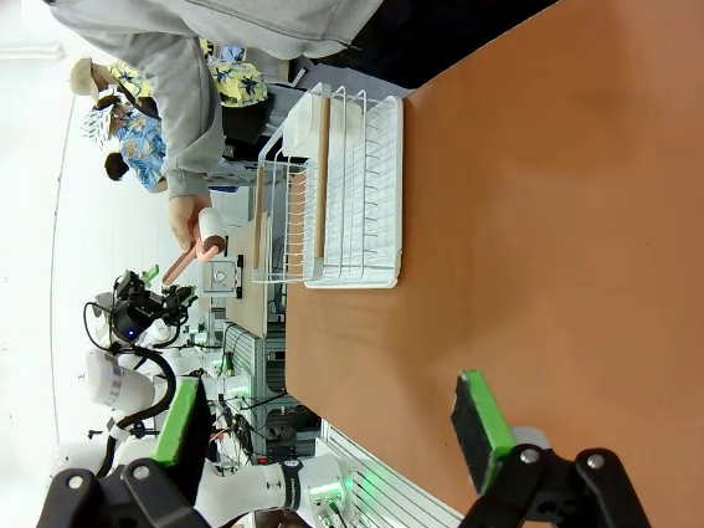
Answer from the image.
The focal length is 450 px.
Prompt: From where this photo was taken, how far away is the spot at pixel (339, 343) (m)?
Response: 0.94

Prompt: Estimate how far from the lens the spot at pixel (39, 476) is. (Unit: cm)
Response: 281

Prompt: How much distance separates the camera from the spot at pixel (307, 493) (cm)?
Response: 92

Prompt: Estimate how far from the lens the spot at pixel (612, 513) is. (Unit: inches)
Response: 3

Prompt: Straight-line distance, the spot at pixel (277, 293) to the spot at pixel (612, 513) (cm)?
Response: 195

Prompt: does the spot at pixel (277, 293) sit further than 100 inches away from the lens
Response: No.

